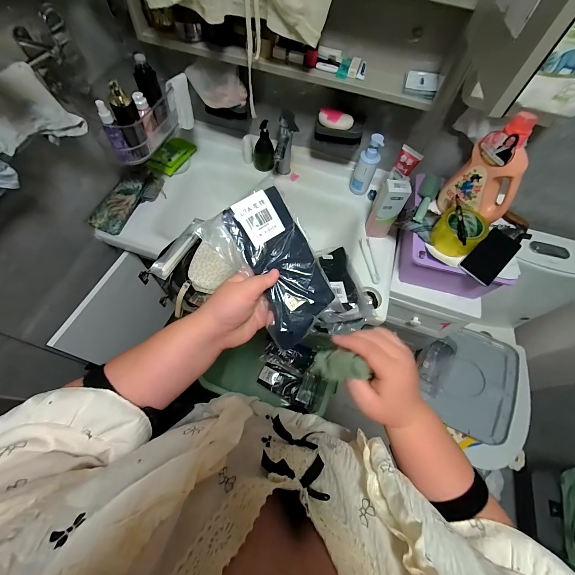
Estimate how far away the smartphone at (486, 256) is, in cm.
62.8
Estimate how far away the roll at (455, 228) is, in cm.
62.5
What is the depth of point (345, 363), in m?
0.28
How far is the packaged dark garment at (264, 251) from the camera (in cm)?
33.4
